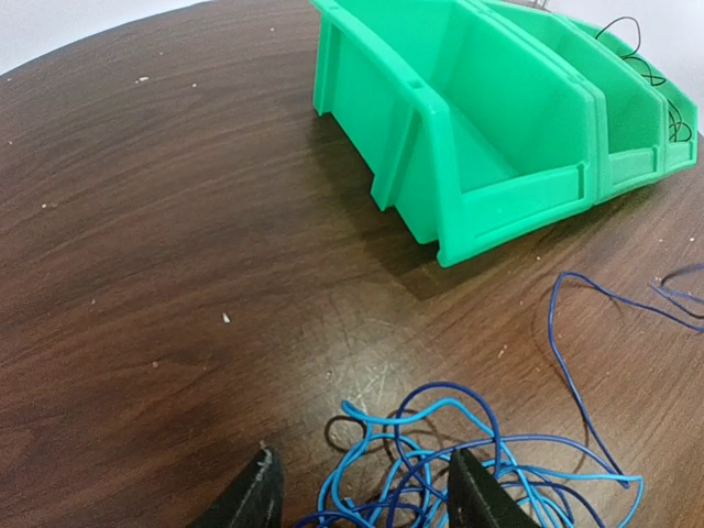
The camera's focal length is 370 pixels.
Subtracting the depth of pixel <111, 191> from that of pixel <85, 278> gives -1 inch.
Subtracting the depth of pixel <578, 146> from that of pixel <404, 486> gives -2 inches.
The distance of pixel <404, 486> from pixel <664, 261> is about 10 inches.
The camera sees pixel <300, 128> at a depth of 9 inches.
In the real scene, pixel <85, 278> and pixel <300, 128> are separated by 6 inches, point to point.
